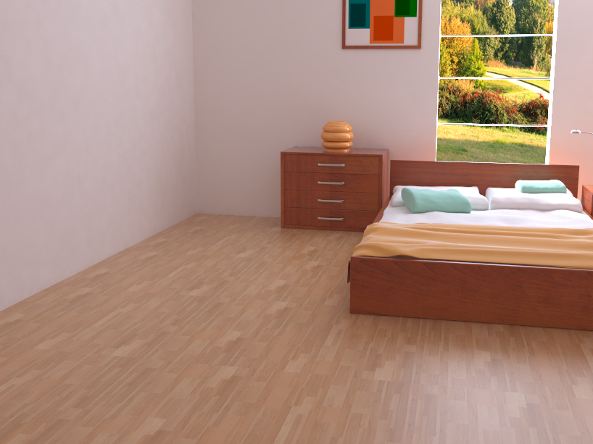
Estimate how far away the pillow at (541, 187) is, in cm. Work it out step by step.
Opposite edges: (514, 186), (565, 186)
Physical size ≈ 37.1 cm
Size in pixels = 565 − 514 = 51 px
Focal length ≈ 640 px
Depth = focal length × physical size / size in pixels = 640 × 37.1 / 51 = 465.6 cm
